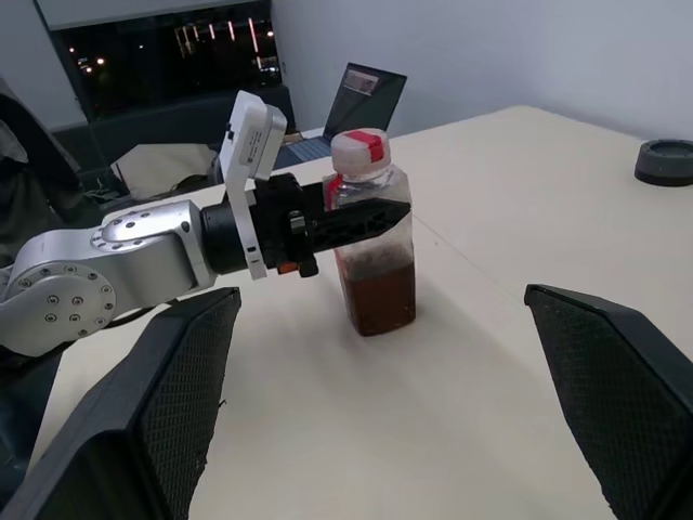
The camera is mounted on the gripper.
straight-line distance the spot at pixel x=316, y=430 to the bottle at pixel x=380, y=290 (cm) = 11.6
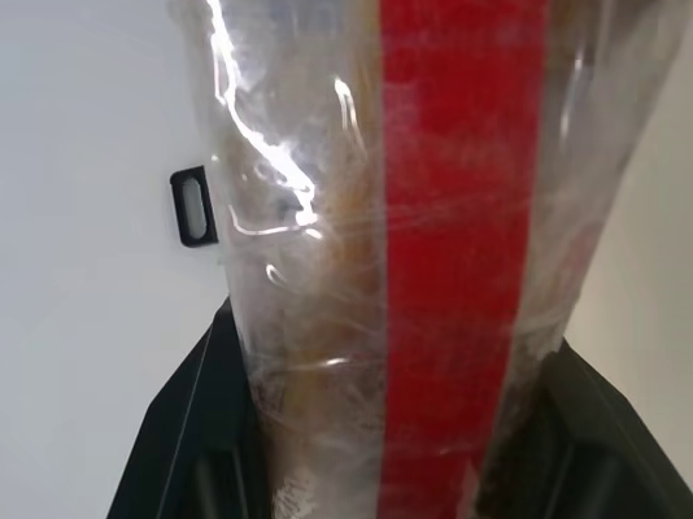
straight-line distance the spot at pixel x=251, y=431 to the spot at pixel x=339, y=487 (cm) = 1.4
